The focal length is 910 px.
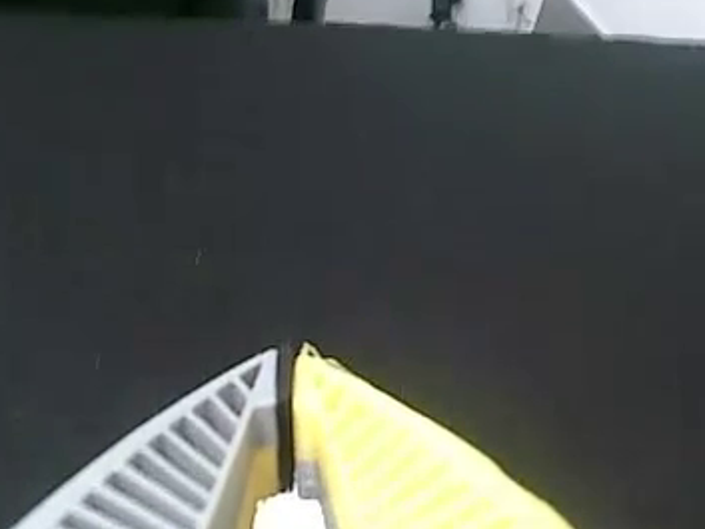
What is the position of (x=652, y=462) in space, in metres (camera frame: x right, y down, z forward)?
(0.094, 0.062, 0.291)

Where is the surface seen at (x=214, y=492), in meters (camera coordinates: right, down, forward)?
(-0.015, 0.024, 0.099)

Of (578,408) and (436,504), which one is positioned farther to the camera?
(578,408)

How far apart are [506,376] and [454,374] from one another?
0.018 m

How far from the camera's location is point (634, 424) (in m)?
0.302

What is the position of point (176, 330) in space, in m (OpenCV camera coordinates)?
(-0.057, 0.021, 0.294)

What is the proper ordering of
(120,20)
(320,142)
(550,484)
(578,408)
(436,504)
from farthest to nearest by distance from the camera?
(120,20) > (320,142) > (578,408) > (550,484) > (436,504)

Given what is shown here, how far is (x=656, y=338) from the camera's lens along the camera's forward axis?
336 millimetres

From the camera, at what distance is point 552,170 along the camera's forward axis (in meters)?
0.406

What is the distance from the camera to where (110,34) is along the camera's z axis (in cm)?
42.3

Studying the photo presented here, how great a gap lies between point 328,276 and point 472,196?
0.086 metres

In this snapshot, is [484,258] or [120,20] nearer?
[484,258]

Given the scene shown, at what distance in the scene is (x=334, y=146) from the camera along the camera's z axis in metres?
0.388

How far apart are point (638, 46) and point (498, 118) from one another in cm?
13.6

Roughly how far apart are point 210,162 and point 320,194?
4.6cm

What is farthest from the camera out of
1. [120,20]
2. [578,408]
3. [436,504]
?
[120,20]

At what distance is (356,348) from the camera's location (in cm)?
30.2

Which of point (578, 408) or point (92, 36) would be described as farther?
point (92, 36)

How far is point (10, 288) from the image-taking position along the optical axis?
29.4cm

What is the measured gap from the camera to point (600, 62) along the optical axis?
1.619 feet

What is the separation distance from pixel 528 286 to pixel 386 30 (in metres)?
0.193

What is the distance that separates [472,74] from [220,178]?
164 mm

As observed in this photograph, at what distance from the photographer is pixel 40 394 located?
266mm
